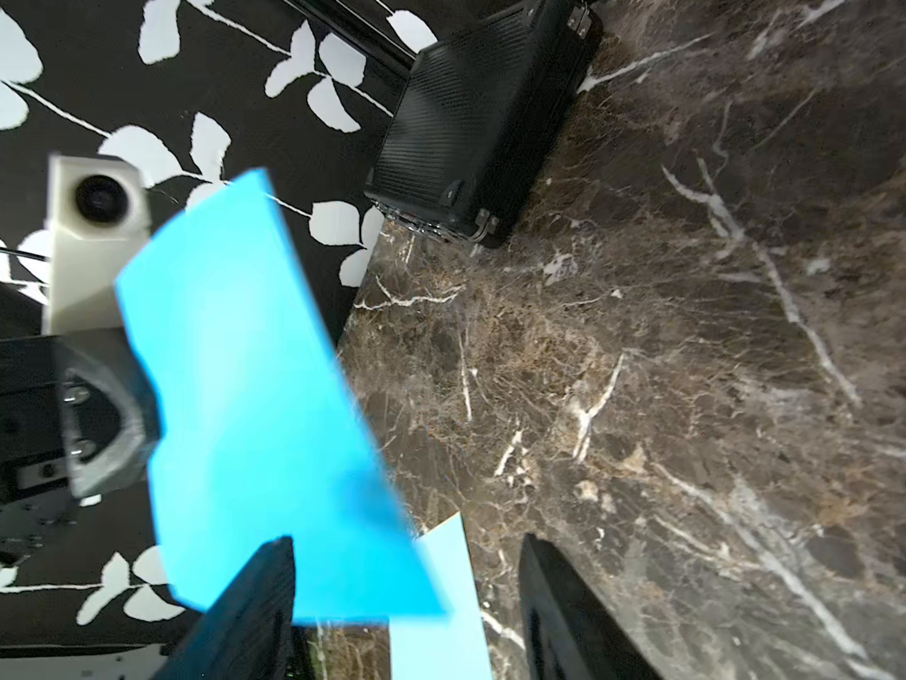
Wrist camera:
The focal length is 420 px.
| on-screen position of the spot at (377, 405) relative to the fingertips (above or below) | Above |
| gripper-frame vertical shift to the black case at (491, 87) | Up: 9 cm |
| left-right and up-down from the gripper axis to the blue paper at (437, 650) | Right: 3 cm, then down: 28 cm |
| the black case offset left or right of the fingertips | Right: 8 cm |
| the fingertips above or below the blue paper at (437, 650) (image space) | Above |
